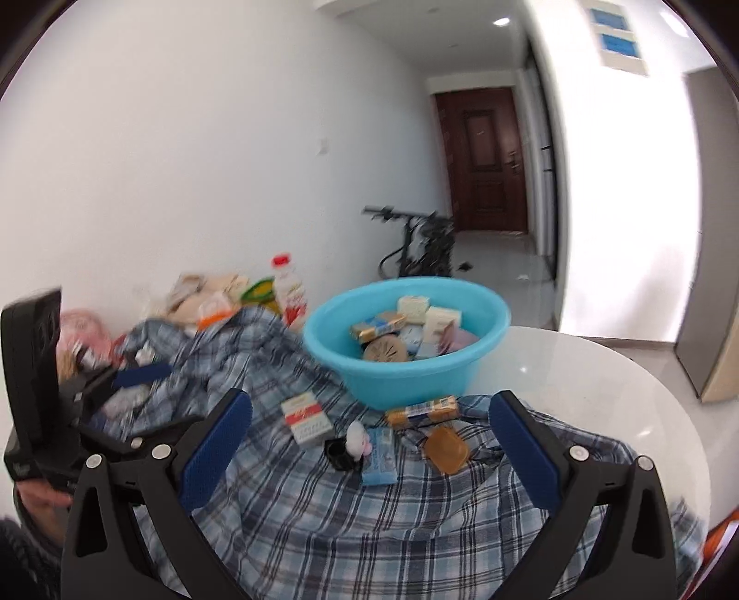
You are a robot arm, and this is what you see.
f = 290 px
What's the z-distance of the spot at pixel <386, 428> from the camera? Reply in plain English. The camera is 34.4 centimeters from the spot at pixel <386, 428>.
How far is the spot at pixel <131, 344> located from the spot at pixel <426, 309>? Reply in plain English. It comes to 67.2 centimeters.
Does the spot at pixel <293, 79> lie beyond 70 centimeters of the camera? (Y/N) Y
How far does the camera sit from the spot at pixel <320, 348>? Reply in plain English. About 34.8 centimeters.
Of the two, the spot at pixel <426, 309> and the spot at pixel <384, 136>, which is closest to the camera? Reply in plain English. The spot at pixel <426, 309> is closer.
